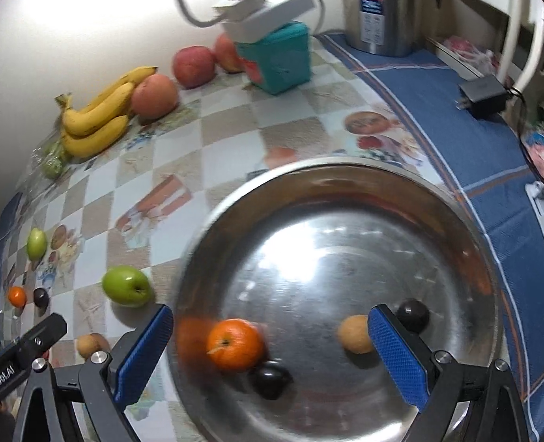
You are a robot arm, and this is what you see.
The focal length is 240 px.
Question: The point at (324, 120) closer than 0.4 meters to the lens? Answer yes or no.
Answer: yes

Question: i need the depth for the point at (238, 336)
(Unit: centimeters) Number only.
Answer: 13.8

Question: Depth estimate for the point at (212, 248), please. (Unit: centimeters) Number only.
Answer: 17.5

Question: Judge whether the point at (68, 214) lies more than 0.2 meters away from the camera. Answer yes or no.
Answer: yes

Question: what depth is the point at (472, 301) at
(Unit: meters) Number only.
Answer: 0.124

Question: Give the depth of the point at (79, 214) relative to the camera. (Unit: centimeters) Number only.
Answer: 26.9

